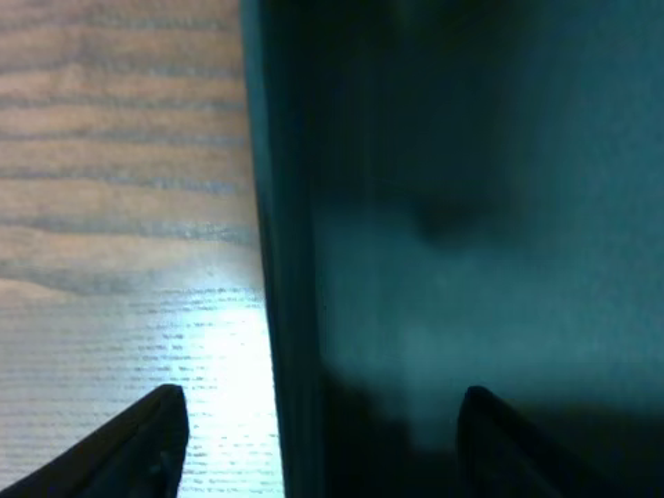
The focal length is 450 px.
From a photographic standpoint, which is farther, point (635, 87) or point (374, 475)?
point (374, 475)

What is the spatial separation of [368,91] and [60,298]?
11.7 centimetres

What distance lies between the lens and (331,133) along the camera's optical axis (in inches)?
5.11

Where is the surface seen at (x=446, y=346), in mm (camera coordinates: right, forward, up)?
(35, 141, -30)

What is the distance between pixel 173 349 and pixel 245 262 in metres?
0.039

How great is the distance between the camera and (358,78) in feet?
0.417

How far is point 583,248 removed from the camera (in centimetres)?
13.5

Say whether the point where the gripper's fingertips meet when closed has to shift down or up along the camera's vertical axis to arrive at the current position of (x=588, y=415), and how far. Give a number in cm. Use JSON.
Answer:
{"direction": "down", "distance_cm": 1.9}

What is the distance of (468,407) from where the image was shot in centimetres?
9.2

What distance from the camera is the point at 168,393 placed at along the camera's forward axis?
0.289 ft

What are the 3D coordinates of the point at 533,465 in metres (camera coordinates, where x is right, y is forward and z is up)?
(0.029, 0.065, -0.031)

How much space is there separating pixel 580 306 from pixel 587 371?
2.1 centimetres

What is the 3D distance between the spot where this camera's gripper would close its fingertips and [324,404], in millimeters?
52

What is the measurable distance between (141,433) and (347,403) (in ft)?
0.268

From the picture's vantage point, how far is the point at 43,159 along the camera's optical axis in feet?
0.444

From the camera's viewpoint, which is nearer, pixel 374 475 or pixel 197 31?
pixel 197 31

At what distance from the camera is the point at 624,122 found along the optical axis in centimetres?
12.9

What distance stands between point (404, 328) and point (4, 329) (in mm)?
132

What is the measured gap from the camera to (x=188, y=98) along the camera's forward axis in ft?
0.430

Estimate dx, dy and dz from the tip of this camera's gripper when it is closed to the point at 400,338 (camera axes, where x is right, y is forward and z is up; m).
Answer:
(0.025, 0.045, 0.006)

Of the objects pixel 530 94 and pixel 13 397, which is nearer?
pixel 530 94

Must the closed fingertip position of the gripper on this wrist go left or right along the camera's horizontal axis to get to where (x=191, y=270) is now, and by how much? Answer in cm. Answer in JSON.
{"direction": "left", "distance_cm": 4.0}

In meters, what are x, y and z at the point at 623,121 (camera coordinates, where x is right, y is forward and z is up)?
(0.082, 0.129, 0.036)

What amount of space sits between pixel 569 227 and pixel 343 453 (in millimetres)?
100

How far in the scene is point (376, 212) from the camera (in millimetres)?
134
